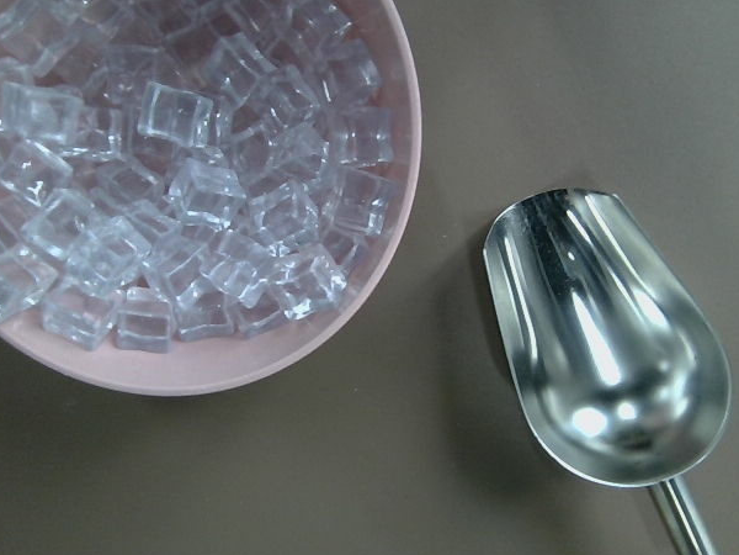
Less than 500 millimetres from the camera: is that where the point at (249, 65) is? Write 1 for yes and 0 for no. 1
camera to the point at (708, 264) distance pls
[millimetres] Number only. 299
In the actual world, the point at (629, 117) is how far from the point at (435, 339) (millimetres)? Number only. 153
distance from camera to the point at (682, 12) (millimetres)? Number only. 279
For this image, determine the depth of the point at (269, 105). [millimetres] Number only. 255
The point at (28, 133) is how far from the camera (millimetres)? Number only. 254
